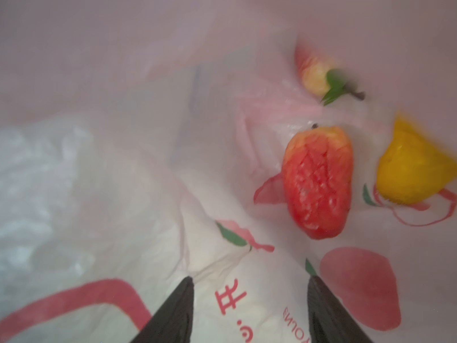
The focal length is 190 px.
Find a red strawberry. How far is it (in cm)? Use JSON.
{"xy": [318, 183], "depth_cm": 12.9}
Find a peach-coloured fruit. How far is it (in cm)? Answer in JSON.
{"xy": [316, 74], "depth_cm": 15.3}
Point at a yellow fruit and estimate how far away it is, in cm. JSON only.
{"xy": [410, 169], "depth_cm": 12.7}
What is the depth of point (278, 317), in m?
0.146
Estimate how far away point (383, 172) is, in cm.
14.1
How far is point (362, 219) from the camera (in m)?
0.144
